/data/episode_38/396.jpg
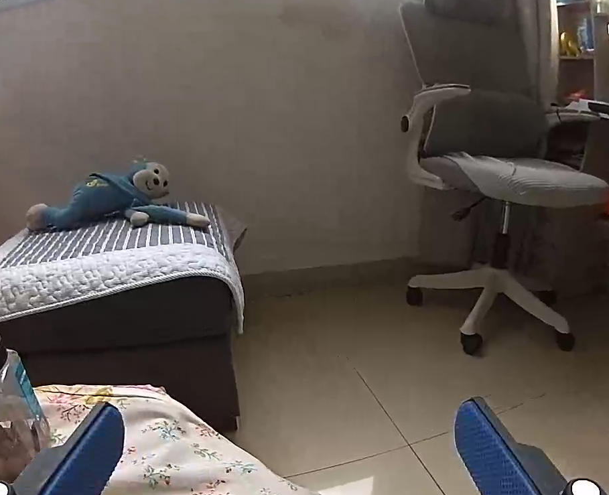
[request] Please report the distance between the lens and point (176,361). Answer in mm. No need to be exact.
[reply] 670
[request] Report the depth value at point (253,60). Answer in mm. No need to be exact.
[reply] 1146
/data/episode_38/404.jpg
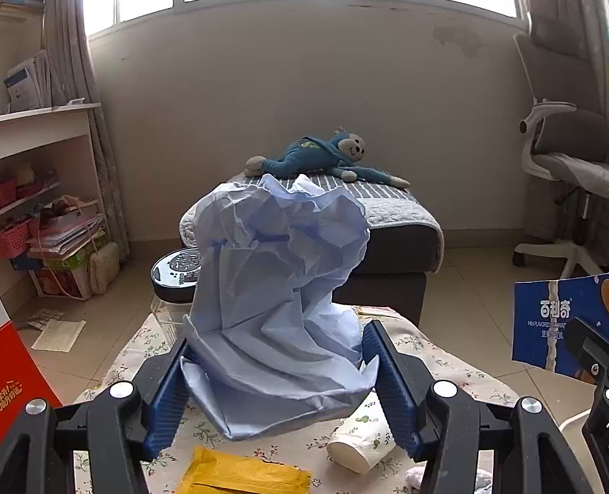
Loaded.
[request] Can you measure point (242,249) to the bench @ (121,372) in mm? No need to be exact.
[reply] 434
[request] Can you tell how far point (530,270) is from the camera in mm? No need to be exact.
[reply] 1078
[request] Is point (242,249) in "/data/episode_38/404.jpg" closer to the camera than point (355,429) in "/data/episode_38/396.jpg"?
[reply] Yes.
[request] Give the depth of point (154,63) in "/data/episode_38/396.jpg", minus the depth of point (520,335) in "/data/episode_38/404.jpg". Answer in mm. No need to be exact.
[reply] 900
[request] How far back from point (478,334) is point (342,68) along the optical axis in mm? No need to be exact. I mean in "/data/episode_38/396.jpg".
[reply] 198
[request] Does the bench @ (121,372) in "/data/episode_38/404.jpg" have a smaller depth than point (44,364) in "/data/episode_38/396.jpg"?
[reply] Yes.
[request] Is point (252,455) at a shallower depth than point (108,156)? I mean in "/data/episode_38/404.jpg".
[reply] Yes.
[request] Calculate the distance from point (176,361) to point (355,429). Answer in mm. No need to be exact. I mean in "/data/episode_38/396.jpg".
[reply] 389
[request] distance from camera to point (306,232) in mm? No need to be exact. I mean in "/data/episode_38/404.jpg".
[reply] 98
